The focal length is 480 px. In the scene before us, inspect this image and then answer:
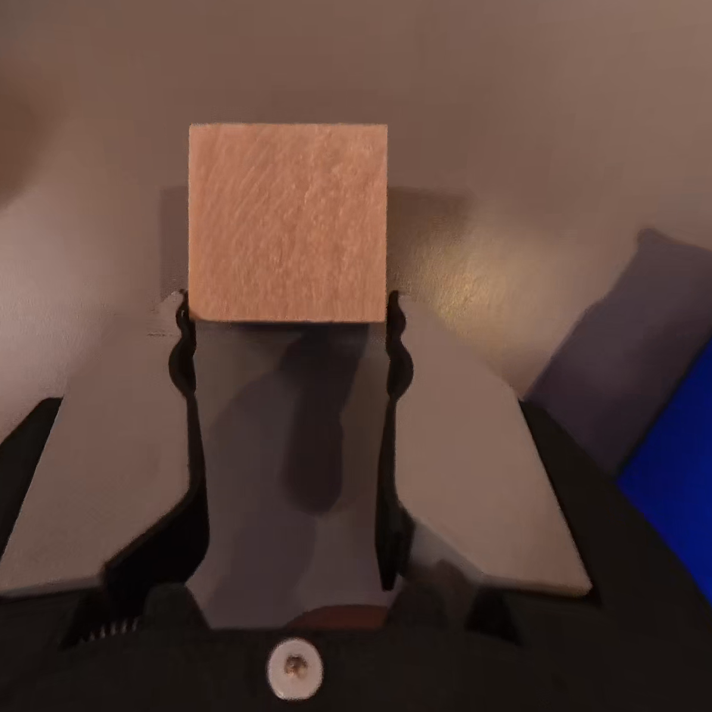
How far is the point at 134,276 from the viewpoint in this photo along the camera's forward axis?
16.2cm

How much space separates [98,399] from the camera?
85mm

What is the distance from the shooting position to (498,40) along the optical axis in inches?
6.93

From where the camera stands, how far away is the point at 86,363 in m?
0.162

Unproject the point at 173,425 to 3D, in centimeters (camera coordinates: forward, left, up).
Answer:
(8.2, 3.3, -1.2)

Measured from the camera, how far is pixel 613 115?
0.183 m

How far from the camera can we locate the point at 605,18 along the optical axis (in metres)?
0.181

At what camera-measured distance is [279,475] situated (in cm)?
17.4

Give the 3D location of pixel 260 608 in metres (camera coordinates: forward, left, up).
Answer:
(0.175, 0.037, -0.092)

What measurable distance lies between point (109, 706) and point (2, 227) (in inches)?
6.72

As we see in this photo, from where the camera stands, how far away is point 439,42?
173 mm

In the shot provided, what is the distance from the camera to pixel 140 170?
6.33 inches

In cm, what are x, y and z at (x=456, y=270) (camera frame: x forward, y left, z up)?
(17.8, -3.4, 3.1)

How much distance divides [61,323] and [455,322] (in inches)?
5.60
